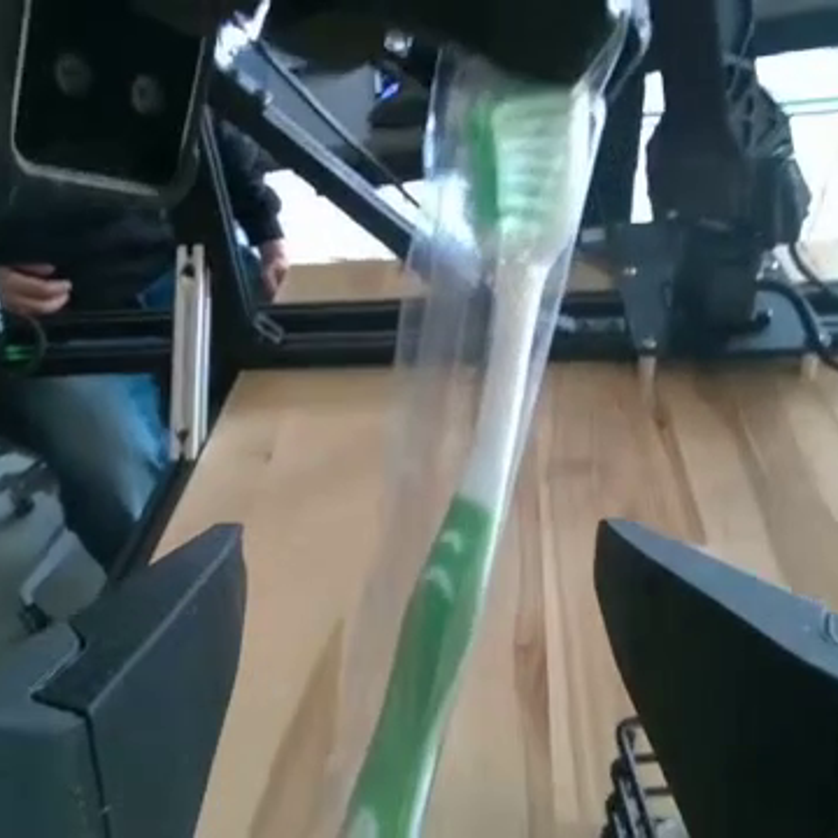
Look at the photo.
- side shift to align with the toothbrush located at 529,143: Right by 0.4 in.
